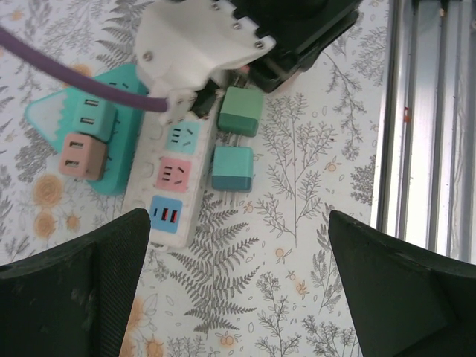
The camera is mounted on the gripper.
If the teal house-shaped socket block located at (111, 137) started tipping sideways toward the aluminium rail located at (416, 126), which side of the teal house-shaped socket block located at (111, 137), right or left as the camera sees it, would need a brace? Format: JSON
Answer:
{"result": "right"}
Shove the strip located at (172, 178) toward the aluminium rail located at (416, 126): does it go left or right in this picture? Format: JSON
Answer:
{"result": "right"}
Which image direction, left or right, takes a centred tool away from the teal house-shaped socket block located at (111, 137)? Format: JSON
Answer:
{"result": "right"}
